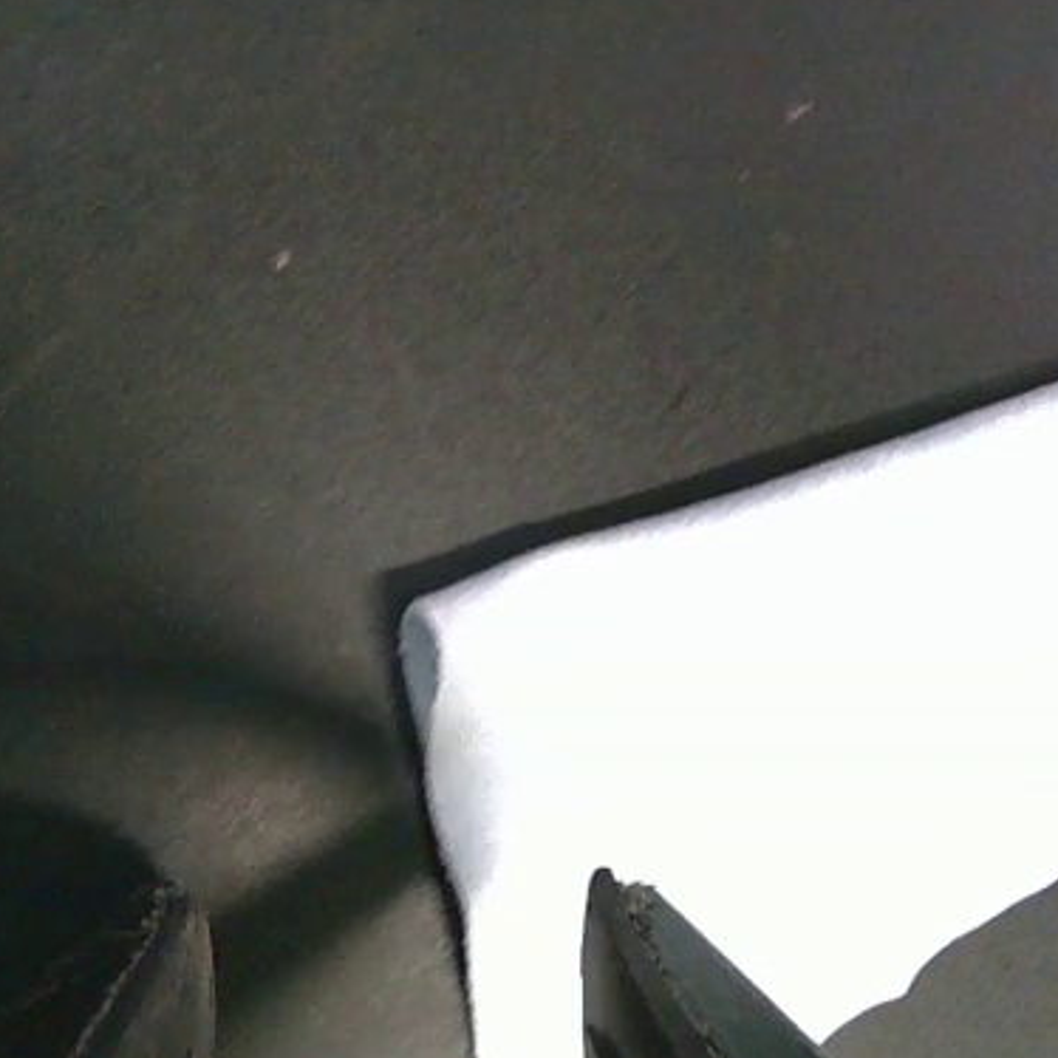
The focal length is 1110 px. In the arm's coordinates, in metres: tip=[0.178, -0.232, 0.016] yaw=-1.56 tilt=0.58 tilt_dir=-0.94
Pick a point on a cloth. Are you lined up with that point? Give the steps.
Cloth: pixel (847, 702)
Spot straight below the gripper: (348, 894)
Error right in the image ~ 0.065 m
Error up in the image ~ 0.011 m
Image right, in the arm's axes = (cos(yaw), sin(yaw)) = (cos(-1.56), sin(-1.56)) = (0.011, -1.000)
Image up, in the arm's axes = (-sin(yaw), cos(yaw)) = (1.000, 0.011)
Move = error right * image right + error up * image up = 0.065 * (0.011, -1.000) + 0.011 * (1.000, 0.011) = (0.012, -0.065) m
New position = tip + move = (0.178, -0.232) + (0.012, -0.065) = (0.190, -0.297) m
Length of the move = sqrt(0.012**2 + (-0.065)**2) = 0.066 m
Lined up (within 0.02 m)? 0.066 >= 0.02, so no
